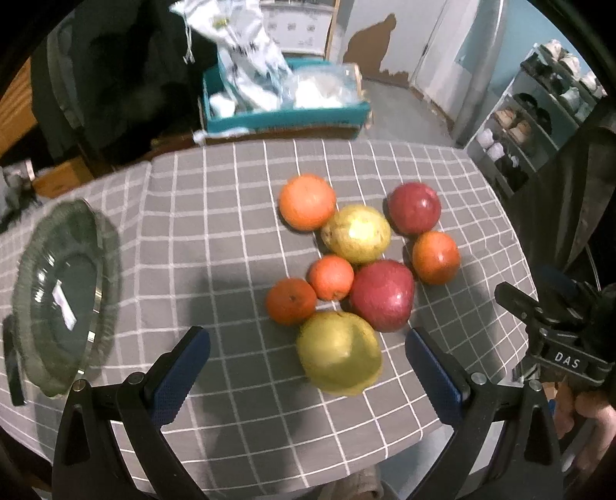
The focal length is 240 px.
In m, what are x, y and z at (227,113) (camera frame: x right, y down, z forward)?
(-0.168, -0.311, 0.412)

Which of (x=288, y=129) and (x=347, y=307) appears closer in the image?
(x=347, y=307)

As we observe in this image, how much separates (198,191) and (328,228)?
0.547ft

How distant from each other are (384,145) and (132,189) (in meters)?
0.381

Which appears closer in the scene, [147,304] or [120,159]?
[147,304]

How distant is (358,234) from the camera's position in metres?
0.223

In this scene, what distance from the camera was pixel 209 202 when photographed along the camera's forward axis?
0.859ft

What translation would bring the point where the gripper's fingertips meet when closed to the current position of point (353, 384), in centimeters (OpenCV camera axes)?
(3.7, 6.4, 3.4)

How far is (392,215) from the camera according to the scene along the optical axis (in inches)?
11.29

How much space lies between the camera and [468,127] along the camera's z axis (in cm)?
101.5

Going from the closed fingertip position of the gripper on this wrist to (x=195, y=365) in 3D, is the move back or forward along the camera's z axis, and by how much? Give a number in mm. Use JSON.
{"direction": "back", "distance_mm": 39}

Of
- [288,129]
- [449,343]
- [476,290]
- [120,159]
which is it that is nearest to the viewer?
[449,343]

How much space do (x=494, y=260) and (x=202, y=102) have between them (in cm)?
66.4

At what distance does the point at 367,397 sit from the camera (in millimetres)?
199

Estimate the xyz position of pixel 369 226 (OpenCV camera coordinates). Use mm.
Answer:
(62, -32, 225)

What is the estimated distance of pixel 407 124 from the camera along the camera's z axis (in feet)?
3.590

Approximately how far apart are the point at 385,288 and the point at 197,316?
178 millimetres

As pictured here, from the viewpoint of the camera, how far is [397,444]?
165 millimetres

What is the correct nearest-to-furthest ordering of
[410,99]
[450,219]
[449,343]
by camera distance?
[449,343], [450,219], [410,99]

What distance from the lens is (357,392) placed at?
17.0 centimetres

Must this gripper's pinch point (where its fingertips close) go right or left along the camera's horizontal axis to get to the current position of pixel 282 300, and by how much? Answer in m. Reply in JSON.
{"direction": "left", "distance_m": 0.020}

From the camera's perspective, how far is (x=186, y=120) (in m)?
0.647

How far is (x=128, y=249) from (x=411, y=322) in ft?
1.104

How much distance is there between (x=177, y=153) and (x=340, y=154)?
0.230 metres

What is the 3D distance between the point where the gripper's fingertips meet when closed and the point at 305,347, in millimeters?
62

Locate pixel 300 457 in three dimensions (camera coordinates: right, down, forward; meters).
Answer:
(-0.005, 0.178, 0.158)

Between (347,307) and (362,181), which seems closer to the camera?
(347,307)
